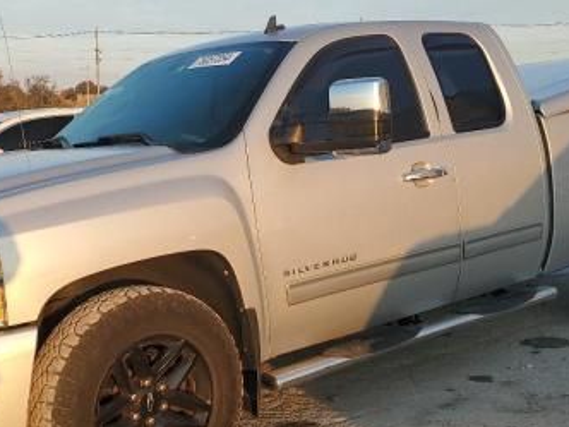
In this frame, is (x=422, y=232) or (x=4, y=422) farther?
(x=422, y=232)

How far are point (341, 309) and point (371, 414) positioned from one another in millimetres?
722

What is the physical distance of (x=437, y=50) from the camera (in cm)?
511

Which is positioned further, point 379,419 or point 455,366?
point 455,366

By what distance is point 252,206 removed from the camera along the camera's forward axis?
157 inches

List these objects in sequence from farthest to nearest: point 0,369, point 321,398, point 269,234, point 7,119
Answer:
point 7,119 → point 321,398 → point 269,234 → point 0,369

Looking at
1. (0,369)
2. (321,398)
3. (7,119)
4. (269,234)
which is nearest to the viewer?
(0,369)

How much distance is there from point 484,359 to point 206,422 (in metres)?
2.47

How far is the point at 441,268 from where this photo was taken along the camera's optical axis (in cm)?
482

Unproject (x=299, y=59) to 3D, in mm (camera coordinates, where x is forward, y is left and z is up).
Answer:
(4444, -66, 713)

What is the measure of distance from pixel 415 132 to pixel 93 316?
6.77 feet

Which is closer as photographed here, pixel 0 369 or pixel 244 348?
pixel 0 369

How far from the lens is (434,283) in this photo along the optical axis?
4.81 metres

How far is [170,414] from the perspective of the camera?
3.68 metres

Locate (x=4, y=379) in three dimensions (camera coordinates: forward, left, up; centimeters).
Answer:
(320, 95, -57)

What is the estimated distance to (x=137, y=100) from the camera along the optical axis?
4848 mm

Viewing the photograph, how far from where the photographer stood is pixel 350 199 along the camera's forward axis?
433 centimetres

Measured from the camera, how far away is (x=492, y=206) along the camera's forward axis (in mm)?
5070

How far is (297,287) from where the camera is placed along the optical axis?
4.15m

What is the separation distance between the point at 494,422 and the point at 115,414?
197 centimetres

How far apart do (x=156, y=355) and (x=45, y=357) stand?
47 centimetres

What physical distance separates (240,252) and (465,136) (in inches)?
65.0

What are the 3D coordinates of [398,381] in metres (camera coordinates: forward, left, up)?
(5.33, -0.64, -0.94)
